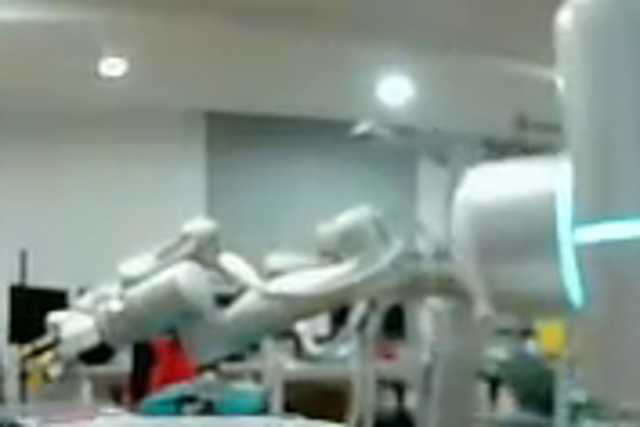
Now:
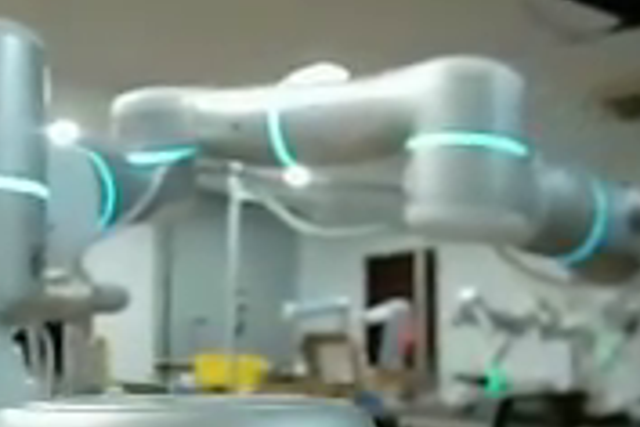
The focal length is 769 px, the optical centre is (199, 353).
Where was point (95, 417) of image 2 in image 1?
moved
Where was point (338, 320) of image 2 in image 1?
out of view
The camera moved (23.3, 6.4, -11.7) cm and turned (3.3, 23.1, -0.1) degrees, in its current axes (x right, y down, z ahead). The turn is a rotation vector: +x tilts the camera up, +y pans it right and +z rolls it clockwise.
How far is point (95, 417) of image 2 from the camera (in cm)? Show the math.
In image 1: it moved, so can't triangulate
Estimated depth ≈ 7.7 cm
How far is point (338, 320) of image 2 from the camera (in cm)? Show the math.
In image 1: out of view, so can't triangulate
Estimated depth ≈ 501.4 cm
